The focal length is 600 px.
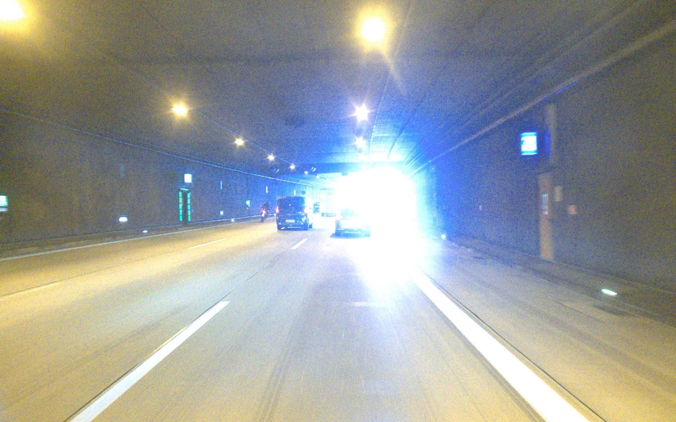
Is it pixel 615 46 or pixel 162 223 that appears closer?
pixel 615 46

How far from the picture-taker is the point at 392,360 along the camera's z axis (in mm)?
5945

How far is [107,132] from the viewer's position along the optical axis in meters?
26.3

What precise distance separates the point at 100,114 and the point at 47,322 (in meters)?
16.6

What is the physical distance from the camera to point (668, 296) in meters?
9.15

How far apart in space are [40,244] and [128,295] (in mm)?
12717

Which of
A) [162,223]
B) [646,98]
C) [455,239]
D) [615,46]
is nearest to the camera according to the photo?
[646,98]

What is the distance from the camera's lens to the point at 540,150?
1578cm

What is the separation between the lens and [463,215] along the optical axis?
2770cm

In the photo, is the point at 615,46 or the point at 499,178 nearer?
the point at 615,46

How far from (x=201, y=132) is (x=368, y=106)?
1002cm

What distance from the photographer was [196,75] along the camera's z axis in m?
16.6

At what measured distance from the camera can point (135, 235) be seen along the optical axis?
27.4 metres

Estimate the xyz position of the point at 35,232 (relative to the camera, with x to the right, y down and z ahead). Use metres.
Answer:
(-10.43, 0.71, 20.85)

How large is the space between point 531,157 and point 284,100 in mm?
9202

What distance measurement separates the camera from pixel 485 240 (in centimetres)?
2329

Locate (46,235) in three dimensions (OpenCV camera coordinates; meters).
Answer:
(-10.36, 0.82, 21.48)

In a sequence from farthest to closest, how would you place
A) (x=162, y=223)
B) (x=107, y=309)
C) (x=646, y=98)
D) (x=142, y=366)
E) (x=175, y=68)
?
(x=162, y=223)
(x=175, y=68)
(x=646, y=98)
(x=107, y=309)
(x=142, y=366)

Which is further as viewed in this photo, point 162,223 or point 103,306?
point 162,223

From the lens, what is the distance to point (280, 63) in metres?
14.9

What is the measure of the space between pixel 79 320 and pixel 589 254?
408 inches

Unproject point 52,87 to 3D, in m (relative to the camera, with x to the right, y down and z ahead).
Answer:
(-8.42, -3.48, 17.76)

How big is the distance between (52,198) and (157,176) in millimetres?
11744
